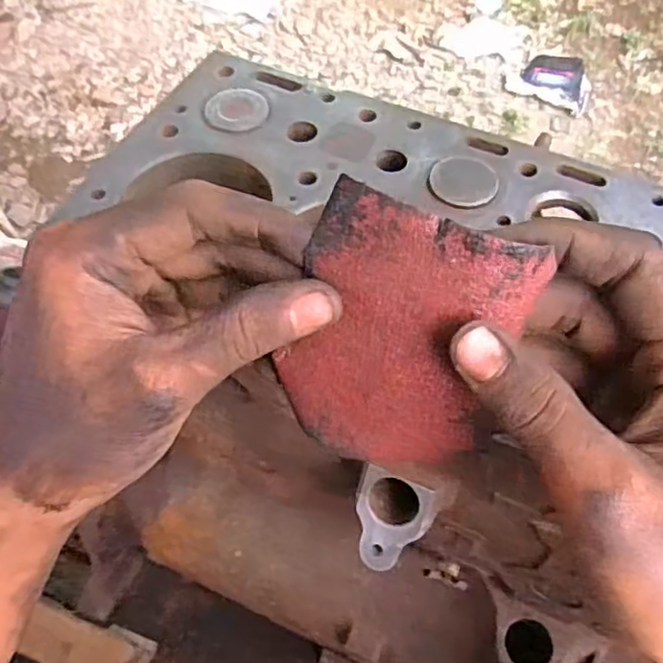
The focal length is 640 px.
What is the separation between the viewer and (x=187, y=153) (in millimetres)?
363

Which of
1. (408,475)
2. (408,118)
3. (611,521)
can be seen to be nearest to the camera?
(611,521)

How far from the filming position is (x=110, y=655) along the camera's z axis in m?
0.57

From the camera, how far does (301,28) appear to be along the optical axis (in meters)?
2.30

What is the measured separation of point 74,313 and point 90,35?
2.46 m

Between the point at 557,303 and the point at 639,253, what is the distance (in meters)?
0.03

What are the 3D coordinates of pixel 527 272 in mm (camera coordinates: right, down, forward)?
(59, -18, 190)

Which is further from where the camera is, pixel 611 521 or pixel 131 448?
pixel 131 448

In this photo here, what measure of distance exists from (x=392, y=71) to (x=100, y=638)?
194.6 centimetres

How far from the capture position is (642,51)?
2066 millimetres

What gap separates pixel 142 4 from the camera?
239.4 cm

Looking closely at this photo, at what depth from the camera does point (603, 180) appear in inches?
13.53

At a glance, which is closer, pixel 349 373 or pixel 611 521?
pixel 611 521

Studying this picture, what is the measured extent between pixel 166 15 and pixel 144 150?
7.543ft

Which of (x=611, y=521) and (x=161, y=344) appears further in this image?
(x=161, y=344)

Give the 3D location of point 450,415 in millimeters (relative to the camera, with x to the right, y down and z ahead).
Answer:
(42, 30, 221)

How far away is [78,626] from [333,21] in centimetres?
219.6

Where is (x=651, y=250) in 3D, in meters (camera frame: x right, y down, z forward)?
(0.095, -0.024, 0.185)

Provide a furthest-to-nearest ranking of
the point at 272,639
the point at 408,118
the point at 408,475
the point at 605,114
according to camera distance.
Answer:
the point at 605,114 > the point at 272,639 > the point at 408,118 > the point at 408,475

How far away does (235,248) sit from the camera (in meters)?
0.22

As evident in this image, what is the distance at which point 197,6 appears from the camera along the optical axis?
93.68 inches

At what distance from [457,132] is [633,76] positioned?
2007mm

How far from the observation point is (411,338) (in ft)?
0.68
